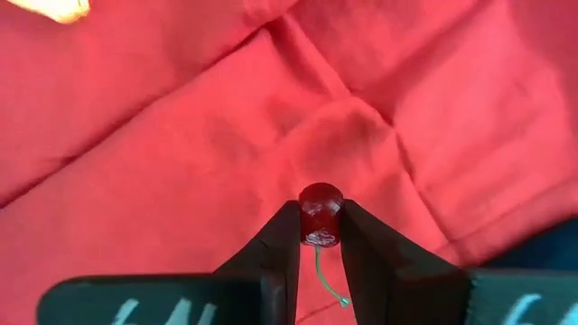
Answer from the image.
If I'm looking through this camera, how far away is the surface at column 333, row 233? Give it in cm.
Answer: 9.7 centimetres
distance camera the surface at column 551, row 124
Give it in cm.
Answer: 12.7 centimetres
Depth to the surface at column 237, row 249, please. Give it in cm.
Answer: 14.1 centimetres
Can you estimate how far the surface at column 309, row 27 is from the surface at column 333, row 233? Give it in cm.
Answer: 8.4 centimetres
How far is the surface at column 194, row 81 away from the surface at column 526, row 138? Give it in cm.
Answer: 14.5 centimetres
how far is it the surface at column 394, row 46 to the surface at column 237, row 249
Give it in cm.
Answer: 11.5 centimetres
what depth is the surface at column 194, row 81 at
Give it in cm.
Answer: 11.7 centimetres
